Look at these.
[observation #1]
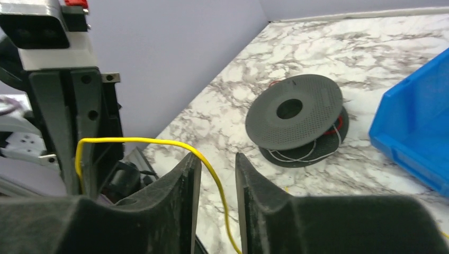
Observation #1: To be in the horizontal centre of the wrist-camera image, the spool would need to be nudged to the left.
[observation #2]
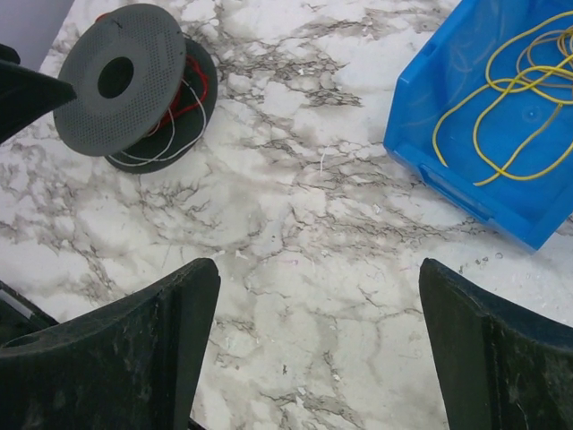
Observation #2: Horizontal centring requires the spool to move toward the right.
